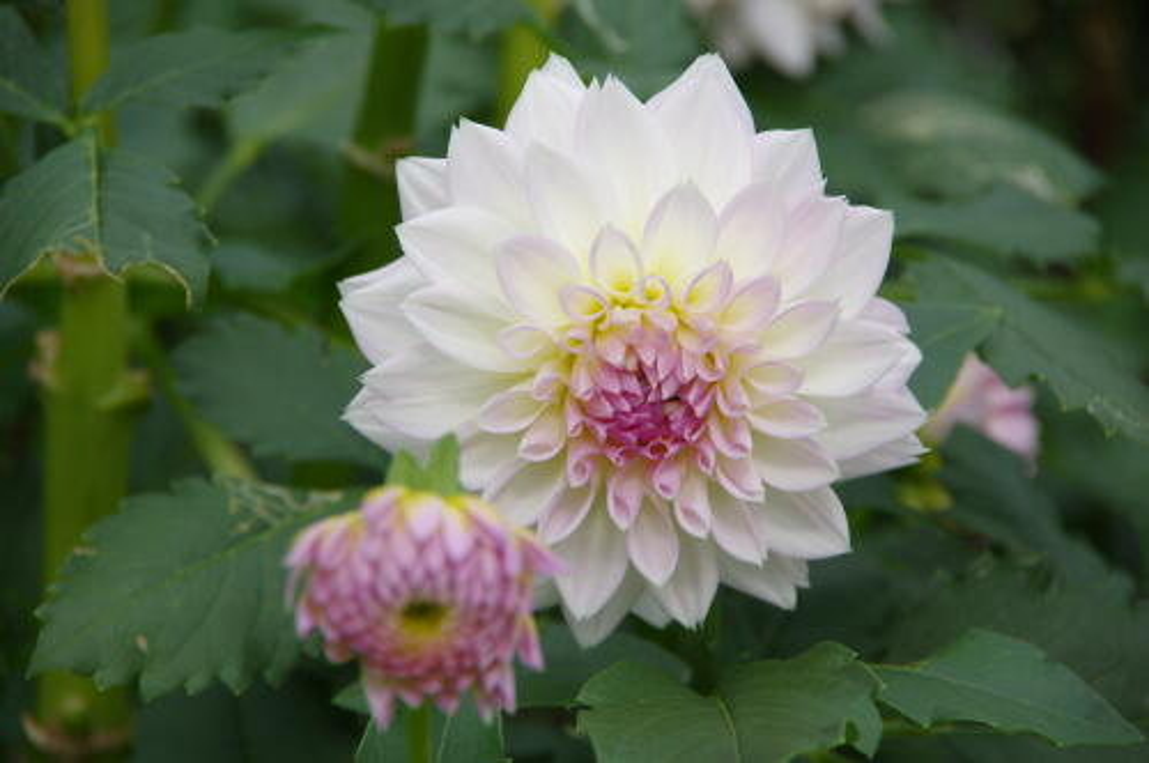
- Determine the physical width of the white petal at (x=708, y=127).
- 1.7 centimeters.
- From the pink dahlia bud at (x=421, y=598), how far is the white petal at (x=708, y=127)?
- 12.2 centimeters.
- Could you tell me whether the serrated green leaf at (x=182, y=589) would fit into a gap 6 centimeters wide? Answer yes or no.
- Yes.
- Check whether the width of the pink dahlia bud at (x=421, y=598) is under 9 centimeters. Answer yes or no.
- Yes.
